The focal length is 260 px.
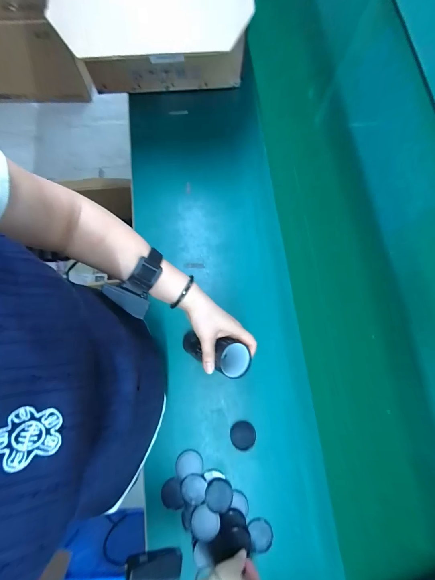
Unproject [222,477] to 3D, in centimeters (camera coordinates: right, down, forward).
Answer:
(1.0, 35.4, 48.2)

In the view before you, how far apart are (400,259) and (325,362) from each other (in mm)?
324

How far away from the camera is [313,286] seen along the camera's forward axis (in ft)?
2.333

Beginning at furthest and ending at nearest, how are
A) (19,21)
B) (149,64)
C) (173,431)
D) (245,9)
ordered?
(19,21)
(149,64)
(245,9)
(173,431)

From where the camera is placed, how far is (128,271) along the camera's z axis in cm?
35.5

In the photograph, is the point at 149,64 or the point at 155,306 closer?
the point at 155,306

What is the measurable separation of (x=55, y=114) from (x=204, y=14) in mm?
1458

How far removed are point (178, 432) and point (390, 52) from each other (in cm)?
165.6

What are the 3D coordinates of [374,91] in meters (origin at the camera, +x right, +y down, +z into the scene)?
(0.779, -0.984, 1.266)

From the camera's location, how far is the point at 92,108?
156.7 centimetres

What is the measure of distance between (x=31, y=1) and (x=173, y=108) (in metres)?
1.113

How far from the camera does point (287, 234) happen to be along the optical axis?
85.3cm

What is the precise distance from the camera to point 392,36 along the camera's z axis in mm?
1089

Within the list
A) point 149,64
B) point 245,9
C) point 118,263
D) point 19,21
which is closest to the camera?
point 118,263

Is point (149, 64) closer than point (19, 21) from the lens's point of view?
Yes

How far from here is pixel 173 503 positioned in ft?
1.552

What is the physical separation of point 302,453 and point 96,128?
6.423ft

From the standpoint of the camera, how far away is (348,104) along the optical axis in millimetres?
1388

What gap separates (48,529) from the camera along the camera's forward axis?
0.522 ft

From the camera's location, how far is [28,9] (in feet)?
3.746

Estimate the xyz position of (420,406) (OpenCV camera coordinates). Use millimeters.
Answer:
(436, 250, 548)

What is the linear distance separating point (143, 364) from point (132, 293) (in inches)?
4.05
